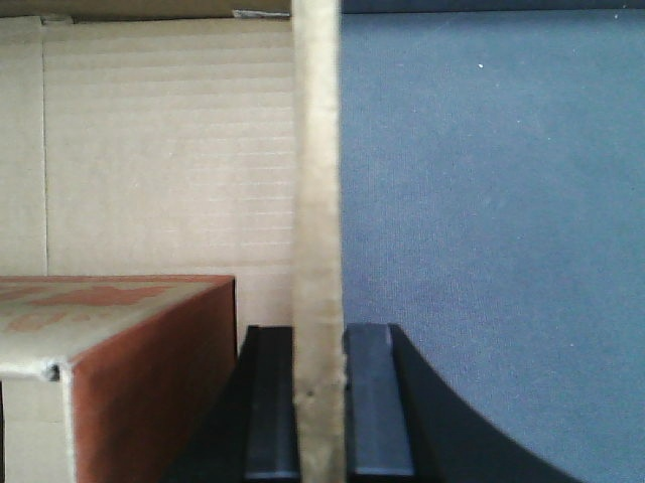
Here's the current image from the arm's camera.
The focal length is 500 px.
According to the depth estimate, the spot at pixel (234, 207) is 27 centimeters from the camera.
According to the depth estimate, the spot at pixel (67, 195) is 27 centimeters from the camera.
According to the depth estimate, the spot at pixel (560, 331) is 47 centimeters from the camera.
